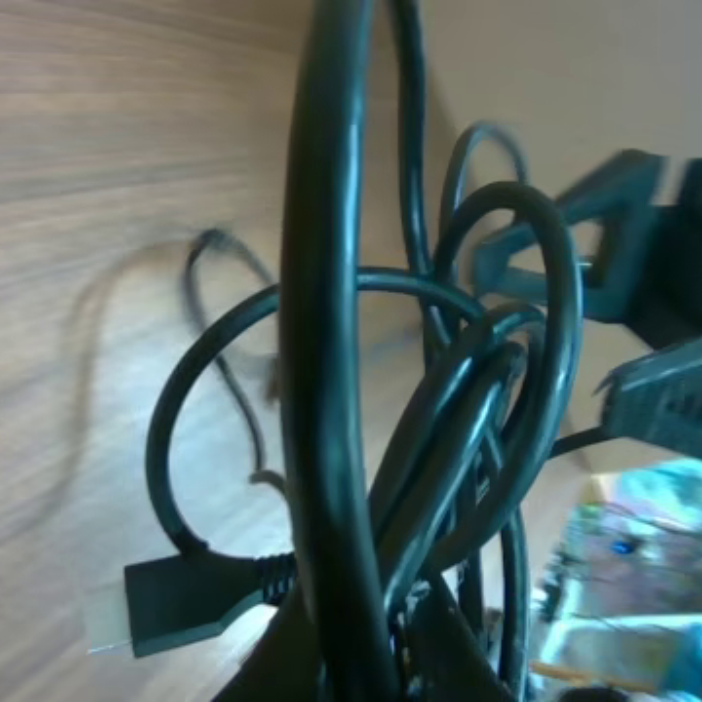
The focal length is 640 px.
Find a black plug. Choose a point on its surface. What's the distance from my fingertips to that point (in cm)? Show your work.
Where the fingertips would meet: at (367, 576), depth ≈ 9.5 cm
Black plug: at (192, 591), depth ≈ 25.7 cm
Forward = object depth - fingertip depth = 25.7 - 9.5 = 16.2 cm
Right of the fingertips ≈ -7.3 cm
Down from the fingertips ≈ 6.4 cm
Distance = √(forward² + right² + down²) = √(16.2² + (-7.3)² + 6.4²) = 18.9 cm
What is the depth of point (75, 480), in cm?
35.1
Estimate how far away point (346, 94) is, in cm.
6.6
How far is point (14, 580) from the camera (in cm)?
31.4
